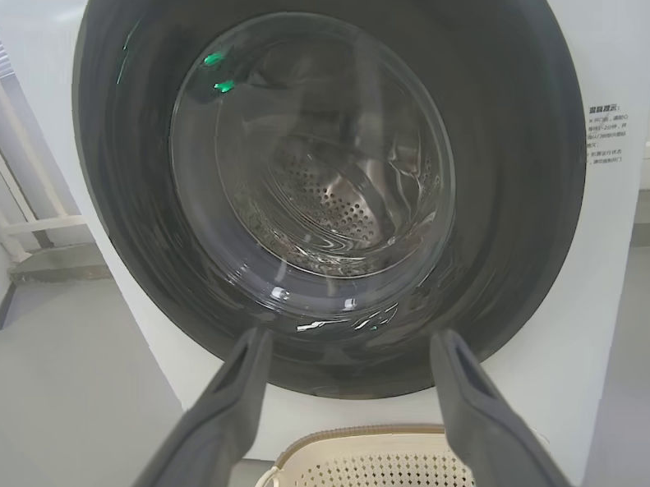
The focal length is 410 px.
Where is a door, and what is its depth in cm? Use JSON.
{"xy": [521, 185], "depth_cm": 31.2}
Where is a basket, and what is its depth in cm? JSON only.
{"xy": [340, 480], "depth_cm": 55.6}
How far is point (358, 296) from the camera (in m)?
0.470
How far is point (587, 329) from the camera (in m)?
0.402
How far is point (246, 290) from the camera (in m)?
0.479
